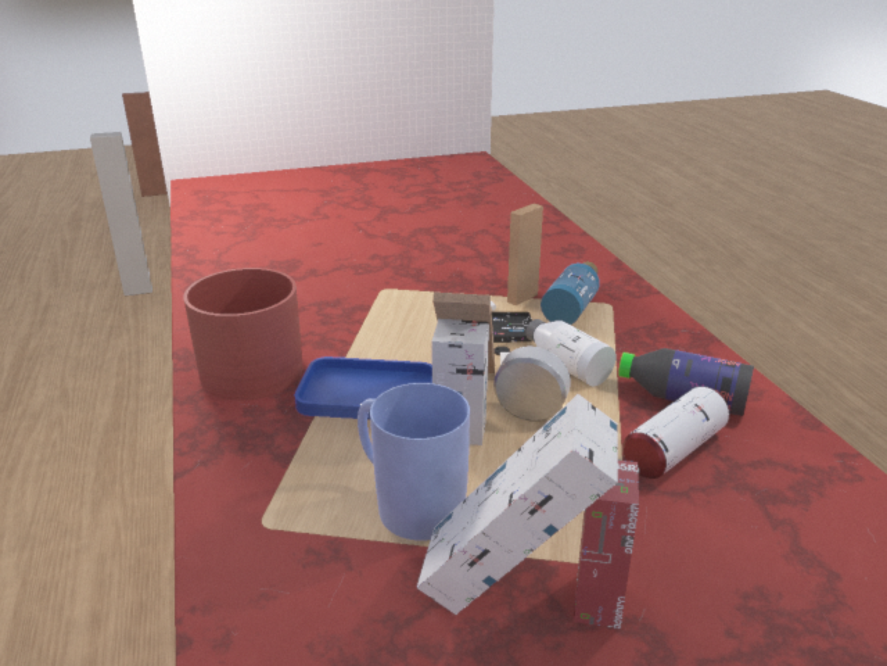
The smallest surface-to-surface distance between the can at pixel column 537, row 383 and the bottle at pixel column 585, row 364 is 53mm.
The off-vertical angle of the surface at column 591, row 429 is 54 deg.
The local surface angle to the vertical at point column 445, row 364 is 0 deg.
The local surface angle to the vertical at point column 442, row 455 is 0 deg.
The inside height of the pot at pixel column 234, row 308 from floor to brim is 110mm.
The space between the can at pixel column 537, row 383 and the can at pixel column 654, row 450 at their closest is 87mm.
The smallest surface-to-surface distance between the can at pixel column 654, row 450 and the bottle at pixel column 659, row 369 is 7mm.
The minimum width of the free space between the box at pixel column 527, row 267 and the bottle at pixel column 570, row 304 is 31mm.
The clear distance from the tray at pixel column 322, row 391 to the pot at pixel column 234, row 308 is 12mm.
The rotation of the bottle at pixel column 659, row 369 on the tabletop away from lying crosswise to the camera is 24 deg.
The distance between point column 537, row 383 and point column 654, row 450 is 154mm.
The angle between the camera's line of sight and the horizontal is 29 deg.
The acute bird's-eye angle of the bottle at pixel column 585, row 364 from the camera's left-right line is 53 deg.
